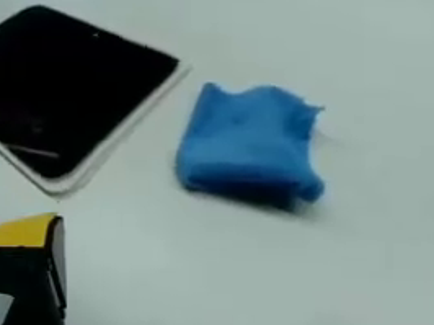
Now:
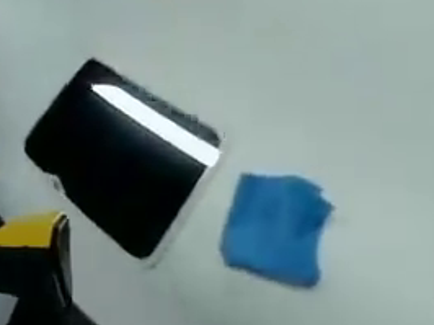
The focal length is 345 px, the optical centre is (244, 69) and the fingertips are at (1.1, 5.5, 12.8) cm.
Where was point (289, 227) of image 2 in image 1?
[271, 133]
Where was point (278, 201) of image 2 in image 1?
[251, 107]
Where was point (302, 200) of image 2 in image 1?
[283, 105]
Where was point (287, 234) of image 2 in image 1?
[270, 139]
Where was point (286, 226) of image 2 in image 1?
[266, 132]
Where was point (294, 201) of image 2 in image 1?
[273, 106]
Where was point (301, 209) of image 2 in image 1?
[282, 114]
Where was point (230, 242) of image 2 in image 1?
[190, 154]
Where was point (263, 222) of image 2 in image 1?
[234, 130]
